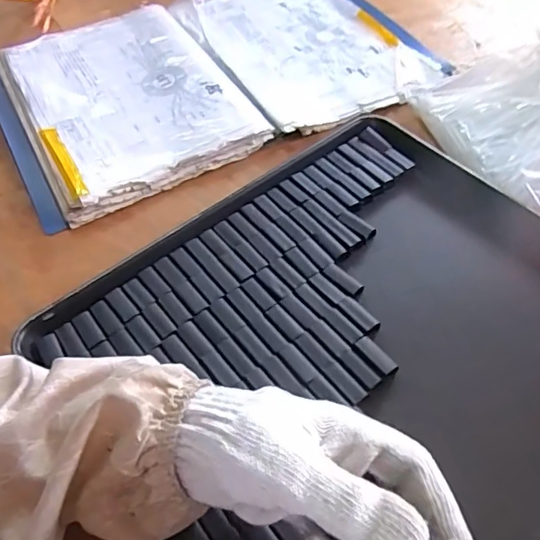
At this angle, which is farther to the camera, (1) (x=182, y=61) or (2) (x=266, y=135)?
(1) (x=182, y=61)

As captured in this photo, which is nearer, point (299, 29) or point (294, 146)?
point (294, 146)

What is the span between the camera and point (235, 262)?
16.73 inches

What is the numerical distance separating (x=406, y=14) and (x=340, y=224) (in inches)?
15.70

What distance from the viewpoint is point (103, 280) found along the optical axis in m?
0.413

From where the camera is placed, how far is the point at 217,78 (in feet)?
1.885

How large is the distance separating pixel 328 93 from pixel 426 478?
435 millimetres

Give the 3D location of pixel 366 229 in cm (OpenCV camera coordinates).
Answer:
(8.2, -3.4, 44.7)

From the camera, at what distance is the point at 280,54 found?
62.0 centimetres

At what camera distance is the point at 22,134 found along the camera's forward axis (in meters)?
0.533

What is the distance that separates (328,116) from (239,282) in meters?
0.231

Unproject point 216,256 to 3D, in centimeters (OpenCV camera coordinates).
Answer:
(-4.4, -1.2, 43.1)

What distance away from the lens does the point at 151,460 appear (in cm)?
26.0

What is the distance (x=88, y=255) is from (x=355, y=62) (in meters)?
0.381

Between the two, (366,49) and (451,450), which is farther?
(366,49)

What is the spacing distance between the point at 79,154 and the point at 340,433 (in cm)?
38.2

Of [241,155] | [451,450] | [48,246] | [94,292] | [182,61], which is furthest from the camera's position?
[182,61]

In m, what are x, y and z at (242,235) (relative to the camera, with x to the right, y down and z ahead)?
(-0.023, -0.029, 0.446)

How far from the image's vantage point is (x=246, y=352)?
0.381m

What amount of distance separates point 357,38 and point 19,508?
602 millimetres

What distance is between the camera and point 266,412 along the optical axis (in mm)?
255

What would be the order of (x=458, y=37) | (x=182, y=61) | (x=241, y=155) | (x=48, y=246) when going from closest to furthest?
(x=48, y=246) → (x=241, y=155) → (x=182, y=61) → (x=458, y=37)

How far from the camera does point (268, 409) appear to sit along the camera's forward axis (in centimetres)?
25.6
